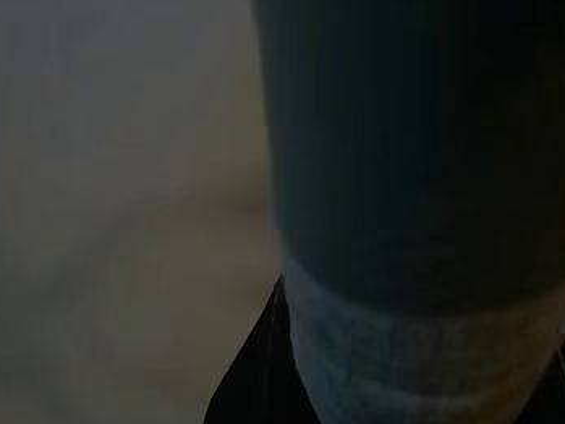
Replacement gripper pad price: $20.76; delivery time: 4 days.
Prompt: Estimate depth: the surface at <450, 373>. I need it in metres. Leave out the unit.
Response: 0.055

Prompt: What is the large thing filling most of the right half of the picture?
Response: It is a dark, smooth, rounded object with a paler greyish band at its lower end, but exactly what it is can't be made out.

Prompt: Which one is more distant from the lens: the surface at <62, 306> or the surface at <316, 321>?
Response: surface at <62, 306>

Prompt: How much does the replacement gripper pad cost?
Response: The replacement gripper pad costs $20.76.

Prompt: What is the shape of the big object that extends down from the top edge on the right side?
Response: Roughly cylindrical

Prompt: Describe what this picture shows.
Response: A very dim, blurry close-up shows a dark cylindrical object with a lighter grey lower section, black pointed shapes beside its lower end, and a hazy grey-brown background.

